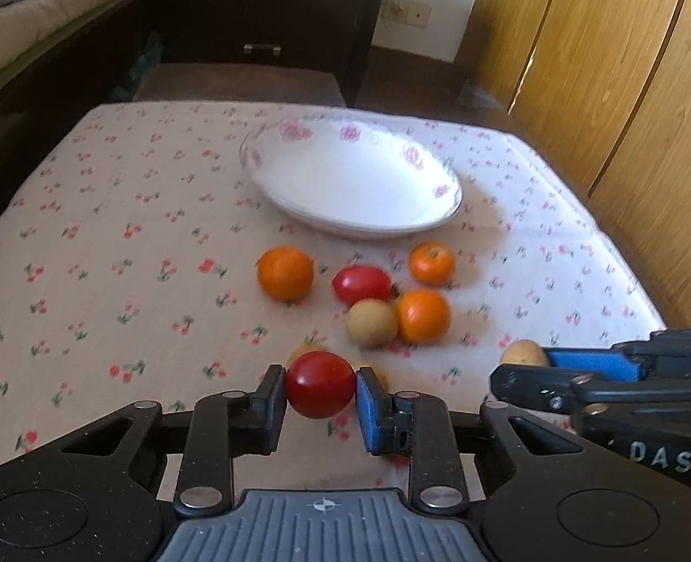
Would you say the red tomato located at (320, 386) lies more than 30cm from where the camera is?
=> no
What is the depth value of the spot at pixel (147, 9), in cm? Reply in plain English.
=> From the viewpoint of this photo, the spot at pixel (147, 9) is 69.0cm away.
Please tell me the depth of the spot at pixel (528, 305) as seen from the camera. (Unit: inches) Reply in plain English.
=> The spot at pixel (528, 305) appears at a camera distance of 11.8in.
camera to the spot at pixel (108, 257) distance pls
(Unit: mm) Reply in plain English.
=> The distance from the camera to the spot at pixel (108, 257) is 239mm.
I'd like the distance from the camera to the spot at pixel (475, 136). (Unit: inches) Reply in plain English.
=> Seen from the camera, the spot at pixel (475, 136) lies at a depth of 20.2in.
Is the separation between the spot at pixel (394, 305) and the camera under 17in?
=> yes
